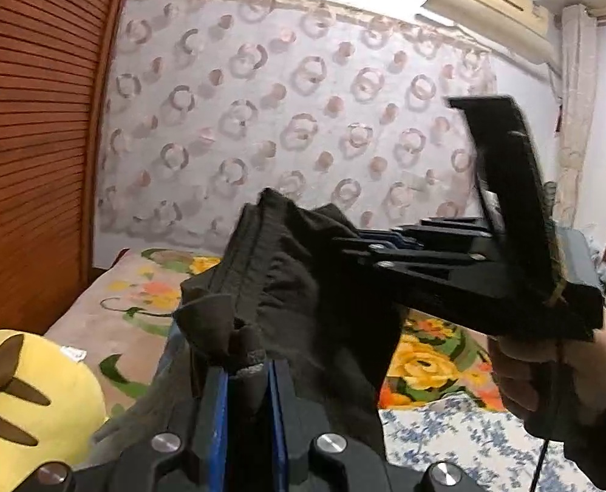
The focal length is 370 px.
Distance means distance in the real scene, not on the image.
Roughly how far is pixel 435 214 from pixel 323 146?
0.763 metres

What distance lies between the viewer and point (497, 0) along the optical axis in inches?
61.92

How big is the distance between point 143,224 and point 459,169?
1847 millimetres

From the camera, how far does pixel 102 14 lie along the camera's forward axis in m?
0.768

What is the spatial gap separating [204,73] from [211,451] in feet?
6.546

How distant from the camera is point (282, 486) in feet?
0.211

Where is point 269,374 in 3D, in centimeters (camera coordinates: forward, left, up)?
(10.5, 0.9, -3.8)

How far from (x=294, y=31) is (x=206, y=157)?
83.6 cm

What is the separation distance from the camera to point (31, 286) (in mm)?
701

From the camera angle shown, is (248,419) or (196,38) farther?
(196,38)

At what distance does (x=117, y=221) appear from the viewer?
1.935m

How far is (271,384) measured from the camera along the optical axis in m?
0.101

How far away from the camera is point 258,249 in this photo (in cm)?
21.8

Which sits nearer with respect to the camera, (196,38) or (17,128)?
(17,128)

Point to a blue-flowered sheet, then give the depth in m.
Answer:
(523, 477), 0.312 m

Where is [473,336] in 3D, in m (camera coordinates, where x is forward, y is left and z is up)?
(1.302, -0.664, -0.329)

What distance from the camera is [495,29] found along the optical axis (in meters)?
1.702

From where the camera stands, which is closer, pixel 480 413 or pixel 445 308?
pixel 445 308
